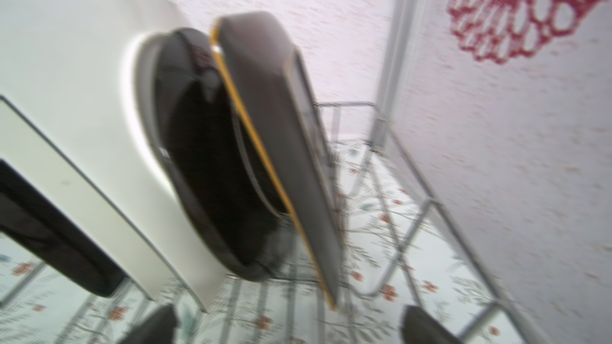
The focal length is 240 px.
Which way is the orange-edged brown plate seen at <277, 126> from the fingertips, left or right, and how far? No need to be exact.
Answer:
It's 5 mm left.
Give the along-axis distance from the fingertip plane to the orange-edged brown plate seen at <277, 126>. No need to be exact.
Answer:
Roughly 57 mm ahead of the tips.
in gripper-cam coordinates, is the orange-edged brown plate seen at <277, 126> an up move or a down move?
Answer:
That's a move up.
